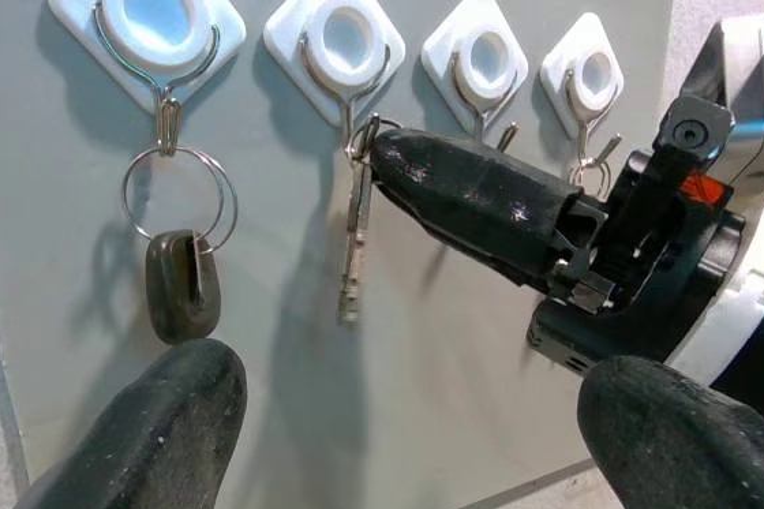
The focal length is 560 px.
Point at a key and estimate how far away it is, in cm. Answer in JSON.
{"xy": [182, 280], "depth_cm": 16.0}
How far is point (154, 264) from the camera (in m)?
0.16
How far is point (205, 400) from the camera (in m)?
0.08
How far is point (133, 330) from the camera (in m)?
0.17
